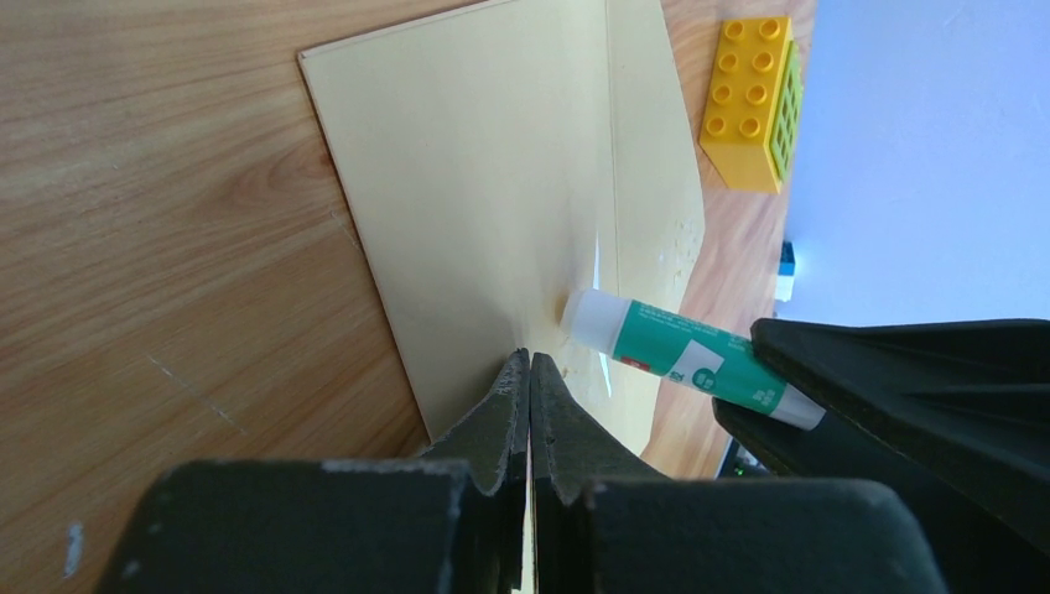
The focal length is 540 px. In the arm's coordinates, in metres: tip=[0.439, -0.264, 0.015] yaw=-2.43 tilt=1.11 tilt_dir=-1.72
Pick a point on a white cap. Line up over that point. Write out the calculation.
White cap: at (596, 309)
Going straight down, the gripper lands at: (509, 359)
Error right in the image ≈ 0.020 m
Error up in the image ≈ 0.013 m
Image right, in the arm's axes = (cos(yaw), sin(yaw)) = (cos(-2.43), sin(-2.43)) = (-0.757, -0.653)
Image up, in the arm's axes = (-sin(yaw), cos(yaw)) = (0.653, -0.757)
Move = error right × image right + error up × image up = 0.020 × (-0.757, -0.653) + 0.013 × (0.653, -0.757) = (-0.007, -0.023) m
Target = tip + move = (0.439, -0.264) + (-0.007, -0.023) = (0.432, -0.287) m
Distance to move = √((-0.007)² + (-0.023)²) = 0.024 m
Already lined up (within 0.02 m)? 0.024 ≥ 0.02, so no
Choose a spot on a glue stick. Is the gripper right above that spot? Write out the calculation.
Glue stick: at (680, 349)
Going straight down, the gripper lands at: (509, 359)
Error right in the image ≈ 0.025 m
Error up in the image ≈ 0.005 m
Image right, in the arm's axes = (cos(yaw), sin(yaw)) = (cos(-2.43), sin(-2.43)) = (-0.757, -0.653)
Image up, in the arm's axes = (-sin(yaw), cos(yaw)) = (0.653, -0.757)
Move = error right × image right + error up × image up = 0.025 × (-0.757, -0.653) + 0.005 × (0.653, -0.757) = (-0.016, -0.020) m
Target = tip + move = (0.439, -0.264) + (-0.016, -0.020) = (0.423, -0.284) m
Distance to move = √((-0.016)² + (-0.020)²) = 0.026 m
Lined up (within 0.02 m)? 0.026 ≥ 0.02, so no
